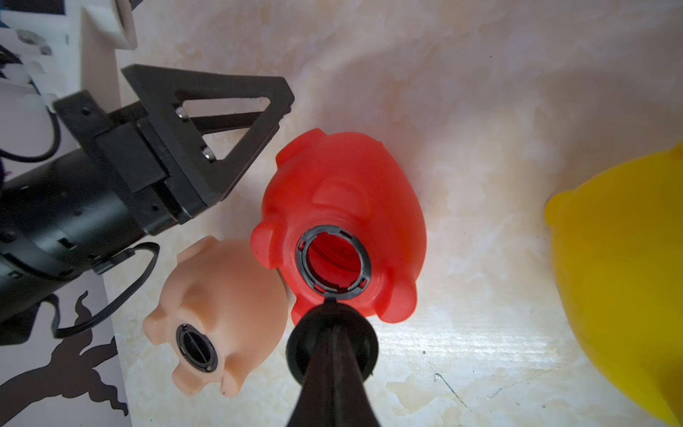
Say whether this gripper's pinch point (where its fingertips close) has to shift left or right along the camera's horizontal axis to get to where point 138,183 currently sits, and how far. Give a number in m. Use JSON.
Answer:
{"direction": "left", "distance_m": 0.089}

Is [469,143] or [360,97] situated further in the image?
[360,97]

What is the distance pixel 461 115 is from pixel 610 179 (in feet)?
0.306

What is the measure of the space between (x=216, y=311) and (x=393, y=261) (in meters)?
0.140

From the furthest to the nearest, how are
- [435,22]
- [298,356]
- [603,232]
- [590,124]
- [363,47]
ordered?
[363,47]
[435,22]
[590,124]
[603,232]
[298,356]

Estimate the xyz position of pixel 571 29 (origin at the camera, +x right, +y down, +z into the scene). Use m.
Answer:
(0.153, -0.105, 0.153)

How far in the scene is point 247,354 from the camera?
0.618 ft

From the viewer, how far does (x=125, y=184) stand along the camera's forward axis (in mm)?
109

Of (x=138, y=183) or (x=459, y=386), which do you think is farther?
(x=459, y=386)

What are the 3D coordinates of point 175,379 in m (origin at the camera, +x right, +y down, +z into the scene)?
(-0.134, 0.139, 0.204)

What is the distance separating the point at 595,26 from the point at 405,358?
262 millimetres

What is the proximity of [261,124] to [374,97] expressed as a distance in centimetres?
11.2

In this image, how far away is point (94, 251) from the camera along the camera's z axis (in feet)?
0.423

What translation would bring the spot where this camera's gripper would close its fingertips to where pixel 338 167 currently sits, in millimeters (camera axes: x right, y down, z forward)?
(2, -69, 29)

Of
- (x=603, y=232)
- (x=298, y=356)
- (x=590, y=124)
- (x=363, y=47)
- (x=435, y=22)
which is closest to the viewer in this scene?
(x=298, y=356)

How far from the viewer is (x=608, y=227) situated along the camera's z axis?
0.102 metres

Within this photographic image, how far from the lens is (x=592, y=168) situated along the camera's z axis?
0.154 m

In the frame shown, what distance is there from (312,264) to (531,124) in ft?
0.570

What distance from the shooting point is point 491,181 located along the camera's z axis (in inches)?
7.02

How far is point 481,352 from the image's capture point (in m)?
0.190

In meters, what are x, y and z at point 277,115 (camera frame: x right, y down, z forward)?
(-0.034, -0.052, 0.148)

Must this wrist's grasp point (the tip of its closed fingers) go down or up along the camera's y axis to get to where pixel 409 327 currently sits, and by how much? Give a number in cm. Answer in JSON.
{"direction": "down", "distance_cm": 5.1}

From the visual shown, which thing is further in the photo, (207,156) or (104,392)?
(104,392)

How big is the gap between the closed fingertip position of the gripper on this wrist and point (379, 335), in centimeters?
15.2

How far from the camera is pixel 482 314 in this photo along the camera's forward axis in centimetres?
18.8

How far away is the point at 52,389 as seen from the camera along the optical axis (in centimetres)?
42.1
